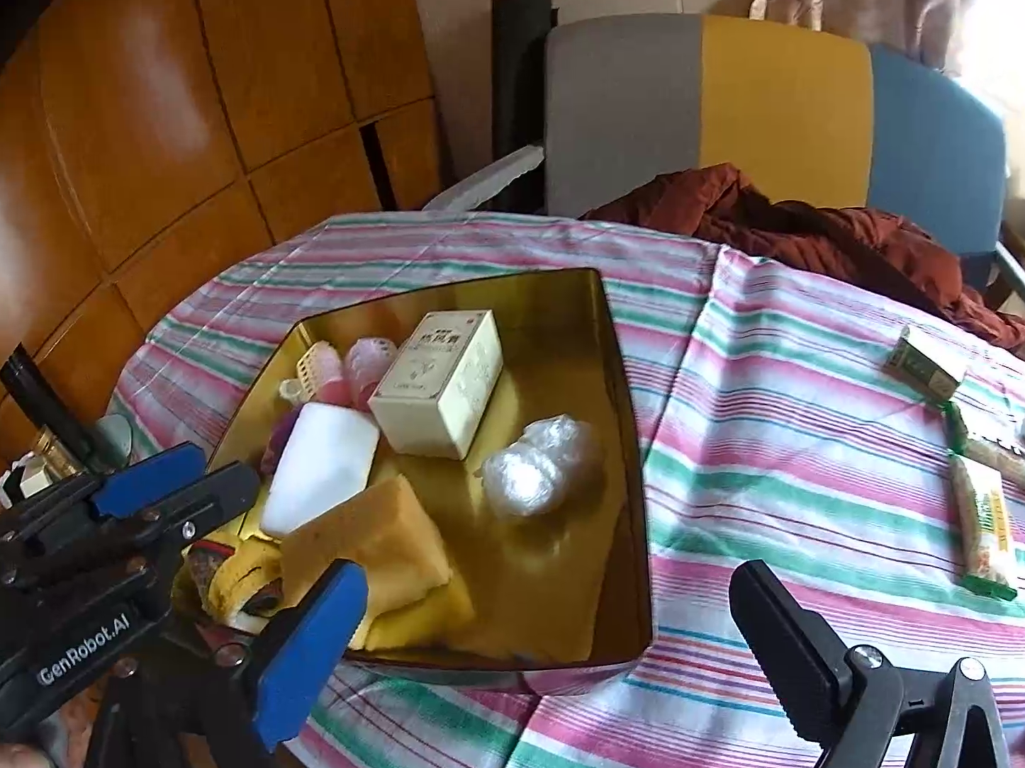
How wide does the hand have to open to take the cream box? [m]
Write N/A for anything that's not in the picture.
0.069 m

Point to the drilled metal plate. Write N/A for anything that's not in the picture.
N/A

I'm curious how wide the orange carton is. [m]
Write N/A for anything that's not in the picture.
N/A

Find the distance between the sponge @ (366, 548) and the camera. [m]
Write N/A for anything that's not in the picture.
0.169 m

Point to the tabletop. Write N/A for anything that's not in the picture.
(798, 435)

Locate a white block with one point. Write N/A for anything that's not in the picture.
(323, 467)

